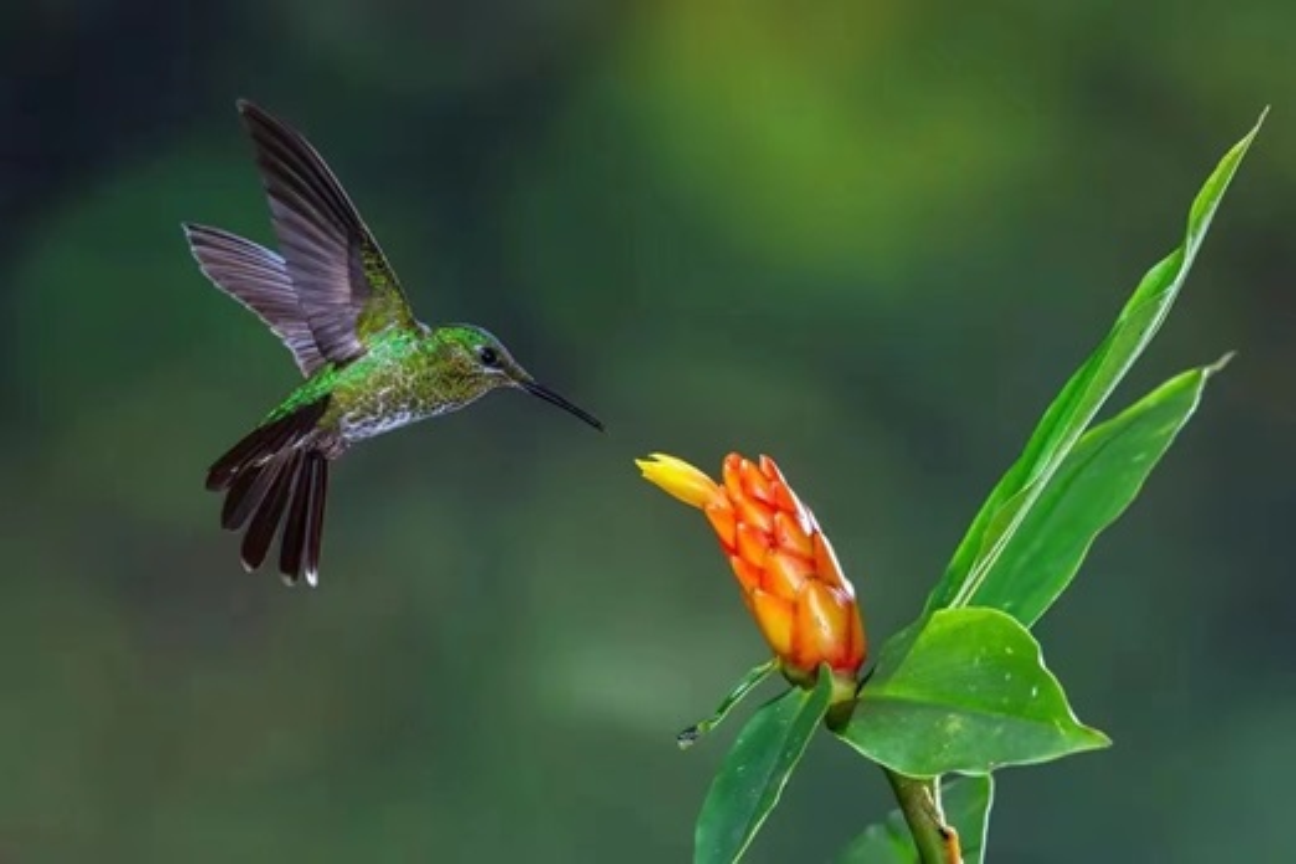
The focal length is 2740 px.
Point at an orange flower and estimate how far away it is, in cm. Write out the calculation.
Pixel: (775, 562)
Opposite edges: (661, 455), (855, 676)
Size in the image = √((855 − 661)² + (676 − 455)²) = 294 px
True size ≈ 6.6 cm
Distance from the camera = focal length × true size ÷ size in the image = 2740 × 6.6 ÷ 294 = 61.5 cm
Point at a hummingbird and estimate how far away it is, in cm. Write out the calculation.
Pixel: (331, 348)
Opposite edges: (301, 135), (316, 582)
Size in the image = √((316 − 301)² + (582 − 135)²) = 447 px
True size ≈ 13.7 cm
Distance from the camera = focal length × true size ÷ size in the image = 2740 × 13.7 ÷ 447 = 84.0 cm
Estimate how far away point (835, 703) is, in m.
0.611
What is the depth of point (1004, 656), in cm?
56.7
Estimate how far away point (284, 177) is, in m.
0.838
